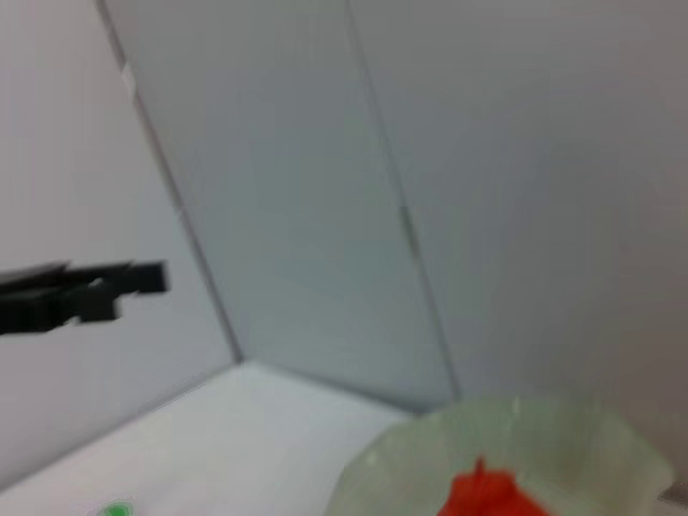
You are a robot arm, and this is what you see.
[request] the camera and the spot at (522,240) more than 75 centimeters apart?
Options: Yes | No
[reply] No
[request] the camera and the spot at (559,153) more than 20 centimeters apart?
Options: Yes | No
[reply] Yes
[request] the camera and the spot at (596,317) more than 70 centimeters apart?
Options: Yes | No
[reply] No
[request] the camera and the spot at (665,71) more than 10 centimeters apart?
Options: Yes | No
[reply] Yes
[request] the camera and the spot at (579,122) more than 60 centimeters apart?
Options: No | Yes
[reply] No
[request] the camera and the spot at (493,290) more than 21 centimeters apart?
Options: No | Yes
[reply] Yes
